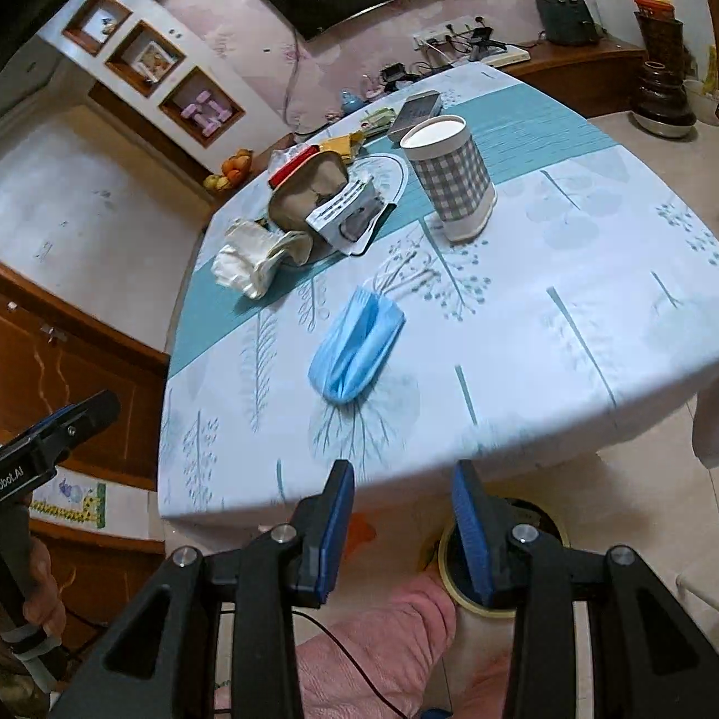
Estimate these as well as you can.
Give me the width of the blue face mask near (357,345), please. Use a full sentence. Width-wise, the blue face mask near (357,345) comes in at 48 mm.
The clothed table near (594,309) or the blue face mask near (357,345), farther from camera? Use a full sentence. Comparing the clothed table near (594,309) with the blue face mask near (357,345), the object at greater depth is the blue face mask.
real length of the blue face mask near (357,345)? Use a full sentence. The longest side of the blue face mask near (357,345) is approximately 89 mm.
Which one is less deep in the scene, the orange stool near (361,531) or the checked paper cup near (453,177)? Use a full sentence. Measured from the camera, the closer of the orange stool near (361,531) and the checked paper cup near (453,177) is the checked paper cup.
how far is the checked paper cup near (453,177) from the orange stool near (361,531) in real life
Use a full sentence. Measured point to point, the orange stool near (361,531) and the checked paper cup near (453,177) are 868 mm apart.
